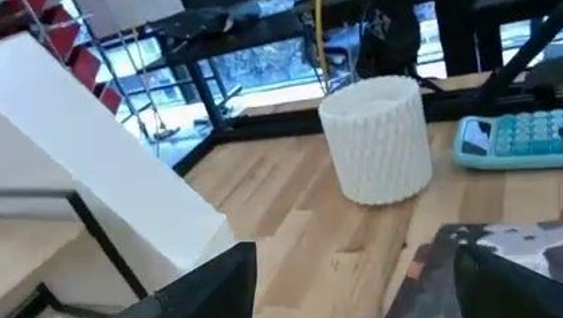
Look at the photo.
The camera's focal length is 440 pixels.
- Checking: how far is the surface at (288, 120) from my camera right now, in cm? No need to be exact. Use a full sentence.
- The surface at (288, 120) has a depth from the camera of 85cm.
- Which of the surface at (487, 266) and the surface at (65, 6) is the camera farther from? Use a full sentence.
- From the camera's viewpoint, the farther of the surface at (487, 266) and the surface at (65, 6) is the surface at (65, 6).
- how far apart the surface at (259, 222) and the surface at (394, 89)
(Unit: cm) No need to be exact. Use a full sentence.
- The straight-line distance between the surface at (259, 222) and the surface at (394, 89) is 24cm.
- How far away from the viewer does the surface at (259, 222) sit, in cm? No need to be exact. Use a full sentence.
- In this image, the depth of the surface at (259, 222) is roughly 58cm.
- Work out how far the surface at (394, 89) is from the camera's viewpoint. (Unit: cm) No need to be exact. Use a full sentence.
- From where the picture was taken, the surface at (394, 89) is about 52cm away.
- How far is the surface at (524, 134) from where the picture was taken, in cm? No need to be exact. Use a full sentence.
- The photo places the surface at (524, 134) at a depth of 51cm.
- Estimate the true distance between the surface at (65, 6) and the surface at (283, 223). (Unit: cm) No need to be exact. Use a full sentence.
- A straight line from the surface at (65, 6) to the surface at (283, 223) would be 383cm long.
- Can you tell how far the surface at (283, 223) is from the camera, in cm? No need to be exact. Use a full sentence.
- In camera coordinates, the surface at (283, 223) has a depth of 56cm.
